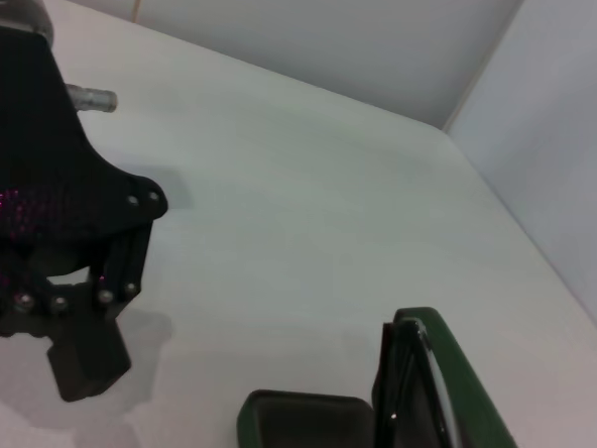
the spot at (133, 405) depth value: 32 cm
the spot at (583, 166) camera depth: 65 cm
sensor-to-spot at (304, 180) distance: 57 cm
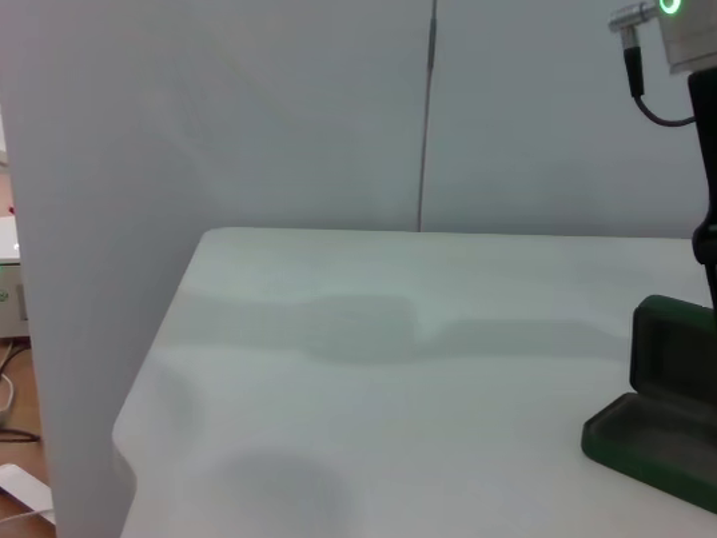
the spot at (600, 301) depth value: 69 cm
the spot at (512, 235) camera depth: 85 cm
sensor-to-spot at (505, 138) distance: 82 cm
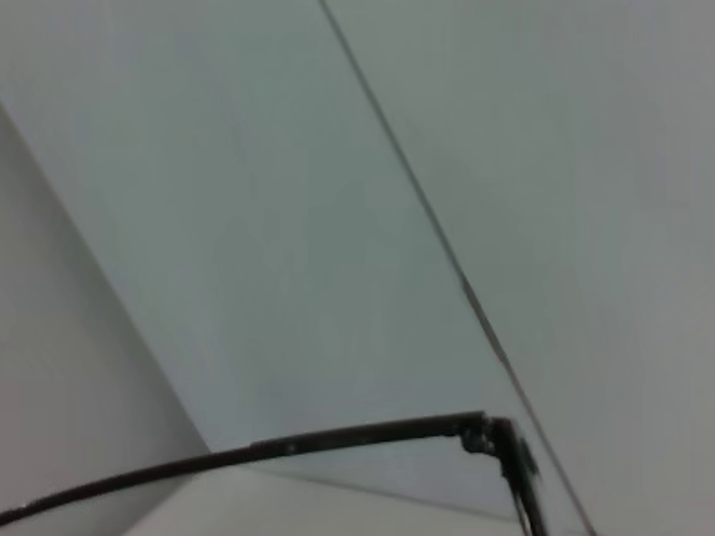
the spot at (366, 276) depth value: 60 cm
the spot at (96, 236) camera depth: 85 cm
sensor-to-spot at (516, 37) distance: 42 cm
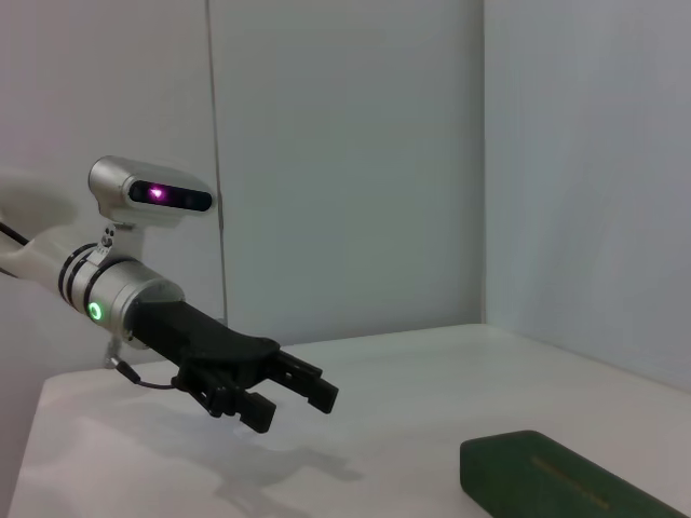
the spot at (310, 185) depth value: 88 cm
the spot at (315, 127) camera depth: 86 cm
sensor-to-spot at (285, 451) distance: 55 cm
